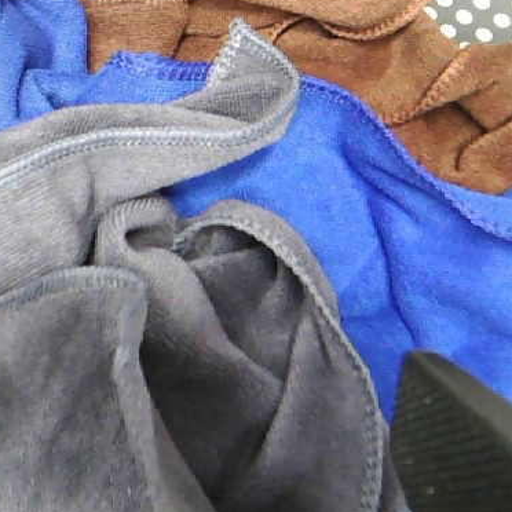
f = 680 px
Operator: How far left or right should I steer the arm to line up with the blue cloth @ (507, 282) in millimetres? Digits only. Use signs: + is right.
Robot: 112
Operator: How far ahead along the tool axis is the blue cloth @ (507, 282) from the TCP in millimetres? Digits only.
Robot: 106
